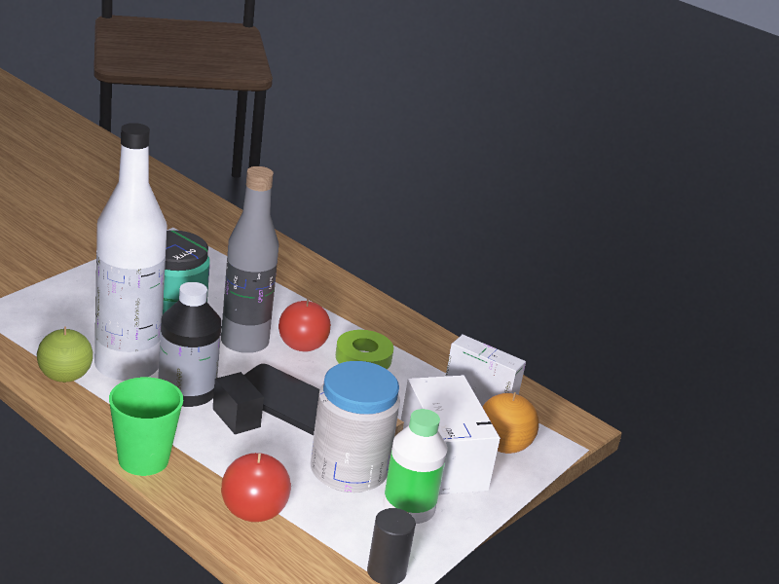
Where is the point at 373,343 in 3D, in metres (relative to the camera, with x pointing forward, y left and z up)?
(1.586, 0.020, -0.064)

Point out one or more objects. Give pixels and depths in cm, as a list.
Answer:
- bottle [191, 345]: 140.7 cm
- jar [354, 426]: 130.6 cm

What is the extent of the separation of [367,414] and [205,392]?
0.24 meters

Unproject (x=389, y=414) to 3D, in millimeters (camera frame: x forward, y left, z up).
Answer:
(1318, -1, -126)

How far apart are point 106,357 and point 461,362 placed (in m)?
0.41

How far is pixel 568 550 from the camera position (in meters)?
2.52

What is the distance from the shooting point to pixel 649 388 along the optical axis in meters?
3.06

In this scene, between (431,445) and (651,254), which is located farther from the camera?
(651,254)

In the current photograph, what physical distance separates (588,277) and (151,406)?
2285mm

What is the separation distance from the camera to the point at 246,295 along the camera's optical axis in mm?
1516

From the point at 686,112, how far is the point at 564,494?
240.7 centimetres

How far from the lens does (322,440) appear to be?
1.33 meters

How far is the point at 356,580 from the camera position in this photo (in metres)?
1.25

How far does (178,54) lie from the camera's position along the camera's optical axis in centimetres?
326.5

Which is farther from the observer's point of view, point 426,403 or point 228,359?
point 228,359

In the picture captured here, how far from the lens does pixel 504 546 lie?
250.4 centimetres

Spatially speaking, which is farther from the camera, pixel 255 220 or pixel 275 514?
pixel 255 220

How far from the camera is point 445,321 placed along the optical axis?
3199mm
